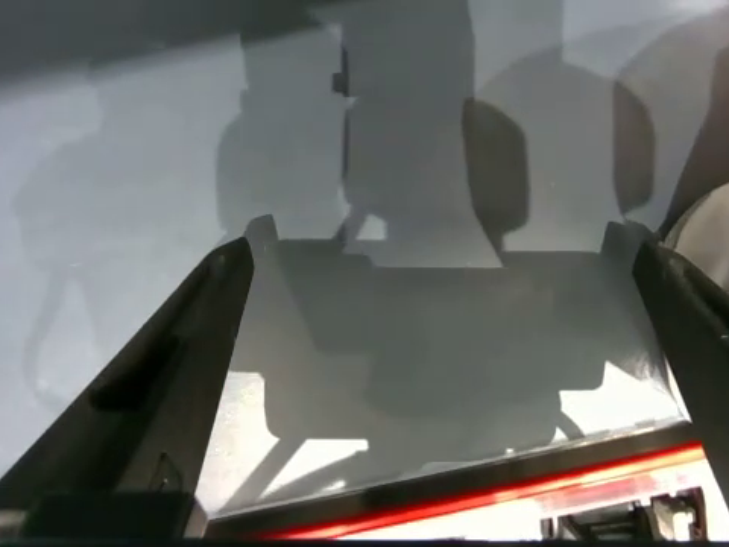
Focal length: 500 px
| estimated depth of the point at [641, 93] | 13.8 centimetres. |
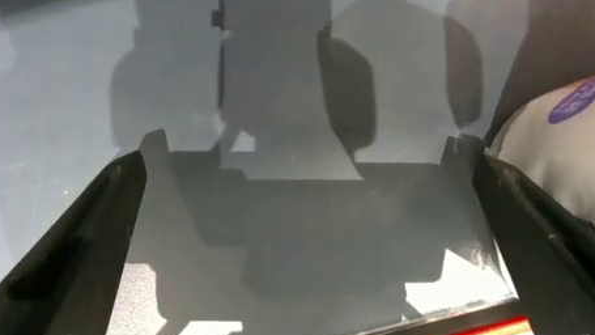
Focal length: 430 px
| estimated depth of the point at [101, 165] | 14.4 centimetres. |
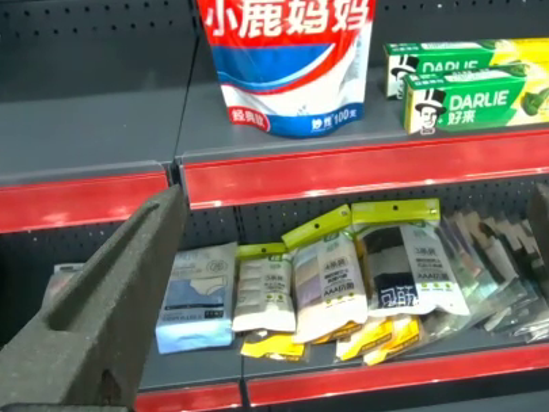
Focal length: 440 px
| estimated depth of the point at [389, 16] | 60.7 centimetres. |
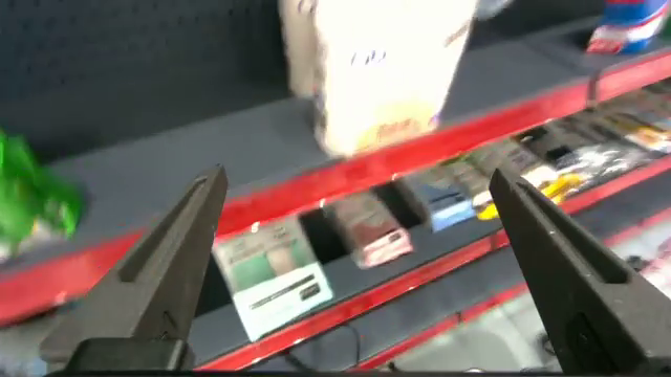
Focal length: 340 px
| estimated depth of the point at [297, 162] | 38.4 centimetres. |
